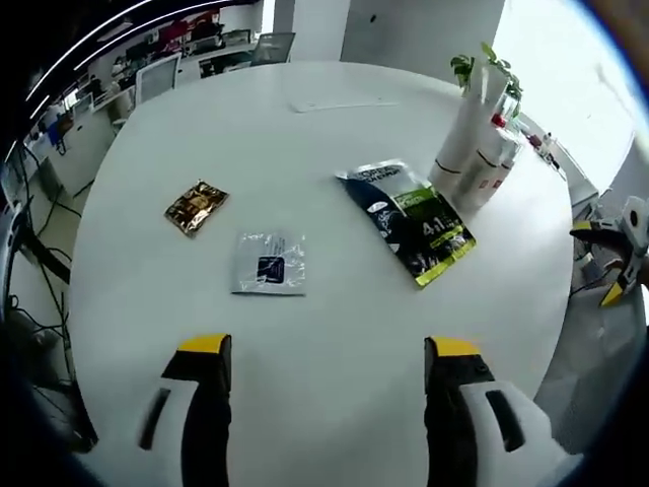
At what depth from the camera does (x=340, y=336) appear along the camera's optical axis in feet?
0.491

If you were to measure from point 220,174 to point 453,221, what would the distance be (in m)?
0.290

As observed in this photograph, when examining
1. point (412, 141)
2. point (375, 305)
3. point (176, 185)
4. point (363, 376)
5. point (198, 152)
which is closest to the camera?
point (363, 376)

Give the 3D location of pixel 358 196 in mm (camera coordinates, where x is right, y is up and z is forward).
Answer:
(32, 50, 225)

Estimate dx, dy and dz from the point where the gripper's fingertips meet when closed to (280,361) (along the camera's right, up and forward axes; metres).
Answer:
(-0.032, -0.035, 0.010)

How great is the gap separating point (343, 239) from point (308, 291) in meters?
0.059

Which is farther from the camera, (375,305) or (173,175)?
(173,175)

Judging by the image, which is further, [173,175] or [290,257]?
[173,175]

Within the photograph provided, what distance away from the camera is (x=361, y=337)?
0.151 meters

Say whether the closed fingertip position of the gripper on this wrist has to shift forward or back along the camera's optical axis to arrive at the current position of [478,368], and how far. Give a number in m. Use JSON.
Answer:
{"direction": "back", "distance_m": 0.060}

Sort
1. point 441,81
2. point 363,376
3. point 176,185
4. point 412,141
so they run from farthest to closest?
point 441,81 > point 412,141 > point 176,185 > point 363,376

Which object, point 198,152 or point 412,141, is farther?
point 412,141

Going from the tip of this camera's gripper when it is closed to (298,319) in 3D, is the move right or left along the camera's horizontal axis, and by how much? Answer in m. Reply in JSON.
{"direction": "left", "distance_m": 0.020}

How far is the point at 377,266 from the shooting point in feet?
0.607

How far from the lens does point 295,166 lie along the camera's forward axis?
24.7 centimetres

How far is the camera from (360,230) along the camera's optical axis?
20.4 cm

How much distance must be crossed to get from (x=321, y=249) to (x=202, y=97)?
55.3 centimetres

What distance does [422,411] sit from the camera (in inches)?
4.63

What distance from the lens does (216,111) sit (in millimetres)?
341

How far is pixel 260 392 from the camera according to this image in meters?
0.120

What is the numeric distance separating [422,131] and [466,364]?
423 mm

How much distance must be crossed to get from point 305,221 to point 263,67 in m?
0.814

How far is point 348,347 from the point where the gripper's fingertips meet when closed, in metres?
0.038

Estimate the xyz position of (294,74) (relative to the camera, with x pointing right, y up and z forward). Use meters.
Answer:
(-0.109, 0.538, 0.523)

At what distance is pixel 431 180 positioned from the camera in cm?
25.9

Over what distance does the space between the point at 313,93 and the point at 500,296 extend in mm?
522

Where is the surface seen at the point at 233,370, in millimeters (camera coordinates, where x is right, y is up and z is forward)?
(-70, -94, 125)
